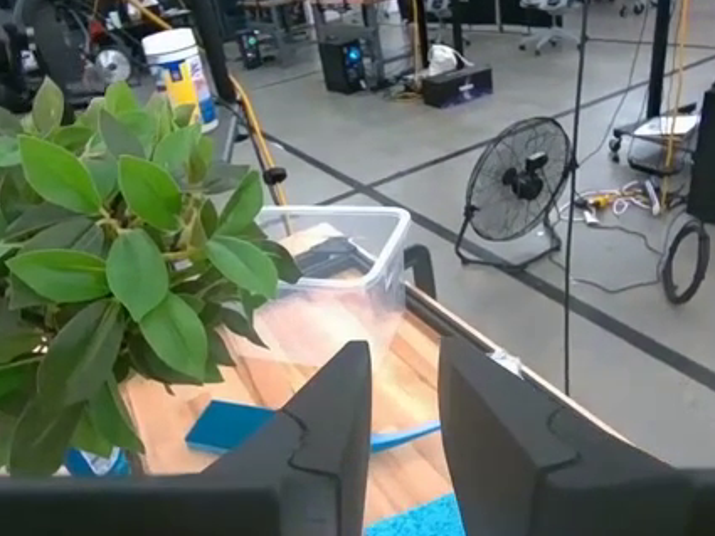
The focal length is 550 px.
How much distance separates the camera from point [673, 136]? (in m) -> I'd say 2.629 metres.
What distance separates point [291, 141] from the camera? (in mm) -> Close to 4209 millimetres.
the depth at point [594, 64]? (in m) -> Somewhere near 4.590 metres.
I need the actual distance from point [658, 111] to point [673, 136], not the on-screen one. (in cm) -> ~59.6 centimetres
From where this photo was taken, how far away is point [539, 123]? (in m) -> I'd estimate 2.093 metres.
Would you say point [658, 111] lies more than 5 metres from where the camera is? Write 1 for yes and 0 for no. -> 0
